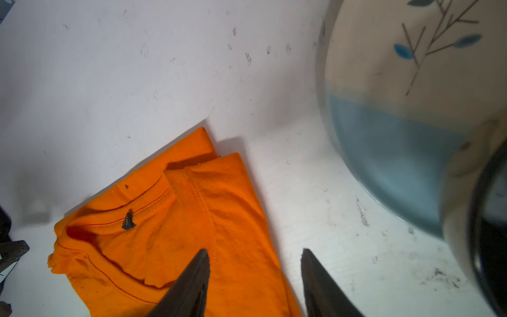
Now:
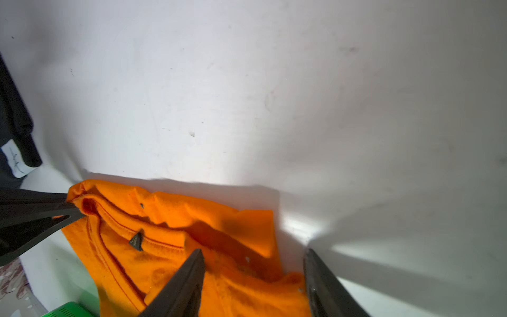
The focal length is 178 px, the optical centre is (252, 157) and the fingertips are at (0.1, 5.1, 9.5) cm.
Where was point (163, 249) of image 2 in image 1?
[149, 208]
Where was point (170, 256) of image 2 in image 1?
[156, 209]
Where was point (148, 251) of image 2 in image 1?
[139, 221]
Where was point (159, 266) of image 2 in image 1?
[150, 227]
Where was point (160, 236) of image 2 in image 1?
[144, 201]
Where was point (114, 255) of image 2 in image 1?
[111, 258]
